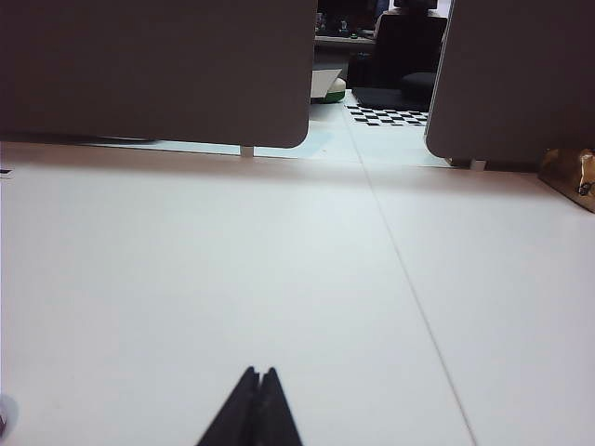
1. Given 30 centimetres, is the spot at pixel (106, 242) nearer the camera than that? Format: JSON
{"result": false}
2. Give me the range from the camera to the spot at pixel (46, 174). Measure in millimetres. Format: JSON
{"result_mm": 605}
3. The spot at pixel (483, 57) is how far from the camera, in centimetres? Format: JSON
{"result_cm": 65.8}
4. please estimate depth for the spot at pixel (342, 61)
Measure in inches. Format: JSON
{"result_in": 155.9}
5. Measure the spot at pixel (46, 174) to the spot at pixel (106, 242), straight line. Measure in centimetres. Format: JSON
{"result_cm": 23.4}
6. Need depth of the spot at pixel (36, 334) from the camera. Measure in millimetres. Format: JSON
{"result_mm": 328}
